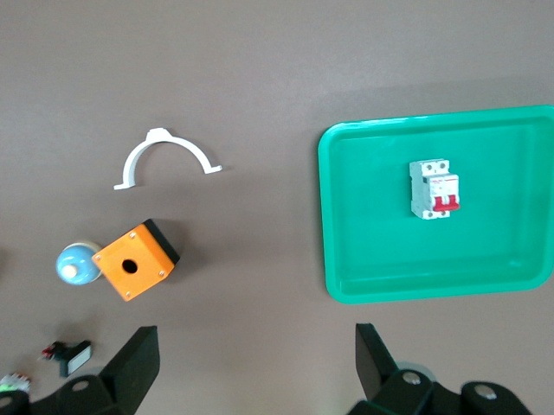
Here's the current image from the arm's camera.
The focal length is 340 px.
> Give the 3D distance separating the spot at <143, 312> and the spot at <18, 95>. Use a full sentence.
In the real scene, the spot at <143, 312> and the spot at <18, 95> are separated by 35.8 centimetres, point to point.
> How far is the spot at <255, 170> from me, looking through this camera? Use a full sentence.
Seen from the camera, the spot at <255, 170> lies at a depth of 47.7 centimetres.
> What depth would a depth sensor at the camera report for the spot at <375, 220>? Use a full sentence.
From the viewpoint of this photo, the spot at <375, 220> is 49.3 centimetres away.
